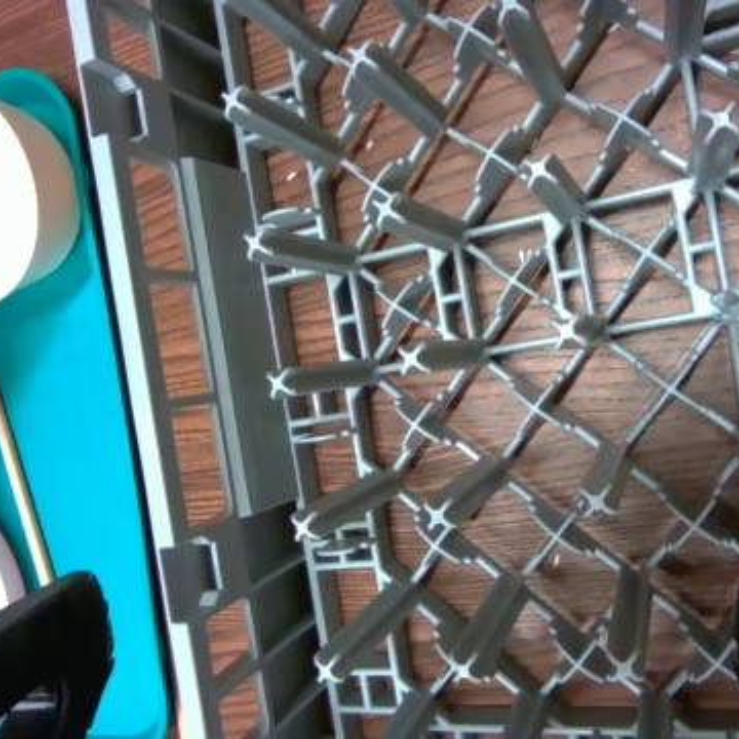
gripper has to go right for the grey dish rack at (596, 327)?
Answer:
yes
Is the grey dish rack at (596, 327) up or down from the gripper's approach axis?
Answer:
down
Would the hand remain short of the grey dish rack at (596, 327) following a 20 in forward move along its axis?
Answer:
no
